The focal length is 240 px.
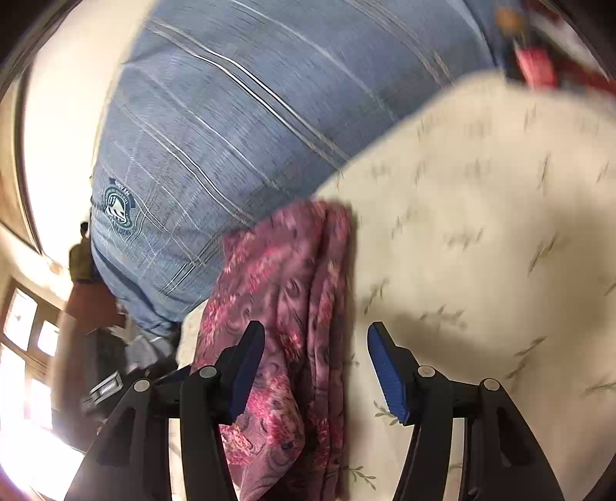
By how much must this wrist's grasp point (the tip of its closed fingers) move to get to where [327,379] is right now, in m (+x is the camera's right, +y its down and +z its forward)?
(0.009, 0.036, 0.004)

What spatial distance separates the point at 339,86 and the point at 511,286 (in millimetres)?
242

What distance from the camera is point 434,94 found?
0.183 metres

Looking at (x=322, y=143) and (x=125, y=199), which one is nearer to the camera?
(x=322, y=143)

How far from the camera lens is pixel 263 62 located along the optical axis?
0.636 feet

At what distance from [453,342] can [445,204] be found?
3.62 inches

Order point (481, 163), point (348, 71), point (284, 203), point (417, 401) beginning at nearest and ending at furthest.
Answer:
point (417, 401) → point (481, 163) → point (348, 71) → point (284, 203)

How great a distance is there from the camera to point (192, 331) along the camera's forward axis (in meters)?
0.475

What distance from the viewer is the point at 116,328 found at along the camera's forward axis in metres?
0.653

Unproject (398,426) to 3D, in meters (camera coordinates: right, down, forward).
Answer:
(0.046, 0.087, 0.096)

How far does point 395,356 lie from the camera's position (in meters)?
0.086

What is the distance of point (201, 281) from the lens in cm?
44.9

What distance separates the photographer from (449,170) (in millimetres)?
148

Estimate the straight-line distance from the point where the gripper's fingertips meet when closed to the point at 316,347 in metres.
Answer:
0.022

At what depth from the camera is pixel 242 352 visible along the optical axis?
0.089 meters

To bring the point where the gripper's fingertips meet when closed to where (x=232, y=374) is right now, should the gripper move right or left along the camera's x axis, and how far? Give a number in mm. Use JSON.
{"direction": "left", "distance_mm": 30}

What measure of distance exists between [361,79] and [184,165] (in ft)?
0.877

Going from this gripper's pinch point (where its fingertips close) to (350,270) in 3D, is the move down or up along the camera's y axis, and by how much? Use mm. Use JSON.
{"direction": "up", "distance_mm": 29}

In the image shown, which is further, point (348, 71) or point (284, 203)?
point (284, 203)

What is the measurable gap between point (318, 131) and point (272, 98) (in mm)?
68

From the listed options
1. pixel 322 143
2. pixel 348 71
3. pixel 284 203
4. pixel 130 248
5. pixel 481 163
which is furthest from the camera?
pixel 130 248

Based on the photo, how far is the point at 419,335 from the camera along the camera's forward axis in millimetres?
116

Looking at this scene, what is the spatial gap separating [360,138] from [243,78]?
159mm

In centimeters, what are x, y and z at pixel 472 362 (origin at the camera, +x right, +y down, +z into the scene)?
(7.7, 4.8, 8.5)

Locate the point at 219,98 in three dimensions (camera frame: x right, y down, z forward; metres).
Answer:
(-0.116, -0.204, 0.228)

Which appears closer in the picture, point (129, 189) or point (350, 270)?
point (350, 270)
